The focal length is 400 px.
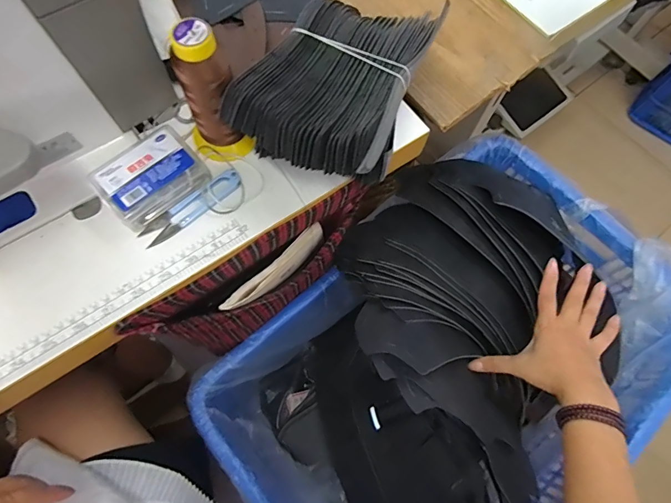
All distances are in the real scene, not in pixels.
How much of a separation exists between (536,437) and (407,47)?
61.6cm

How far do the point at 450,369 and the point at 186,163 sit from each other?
0.347m

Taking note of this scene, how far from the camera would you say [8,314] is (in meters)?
0.346

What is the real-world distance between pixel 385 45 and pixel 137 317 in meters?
0.312

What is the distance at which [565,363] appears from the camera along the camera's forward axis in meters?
0.398

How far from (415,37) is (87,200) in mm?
322

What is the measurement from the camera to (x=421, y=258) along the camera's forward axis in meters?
0.487

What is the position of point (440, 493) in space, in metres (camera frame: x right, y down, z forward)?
(0.127, 0.292, 0.484)

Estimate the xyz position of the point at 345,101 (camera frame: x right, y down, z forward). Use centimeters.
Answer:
(0.8, -12.2, 32.6)

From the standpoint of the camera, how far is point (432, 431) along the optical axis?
48.6 centimetres

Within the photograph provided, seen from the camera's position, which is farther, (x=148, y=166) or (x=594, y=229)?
(x=594, y=229)

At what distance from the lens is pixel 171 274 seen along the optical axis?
346 mm

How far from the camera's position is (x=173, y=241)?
0.357 m

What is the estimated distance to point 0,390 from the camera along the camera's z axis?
311mm

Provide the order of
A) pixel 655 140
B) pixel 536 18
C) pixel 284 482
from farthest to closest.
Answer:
pixel 655 140
pixel 284 482
pixel 536 18

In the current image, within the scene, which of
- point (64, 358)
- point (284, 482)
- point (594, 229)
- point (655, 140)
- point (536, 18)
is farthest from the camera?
point (655, 140)

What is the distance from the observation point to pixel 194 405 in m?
0.473

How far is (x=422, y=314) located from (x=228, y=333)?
0.224m

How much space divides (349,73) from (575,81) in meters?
1.413

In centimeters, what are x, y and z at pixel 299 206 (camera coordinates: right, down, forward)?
(-3.4, -4.1, 37.2)

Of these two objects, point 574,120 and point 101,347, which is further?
point 574,120

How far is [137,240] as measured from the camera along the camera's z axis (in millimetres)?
356
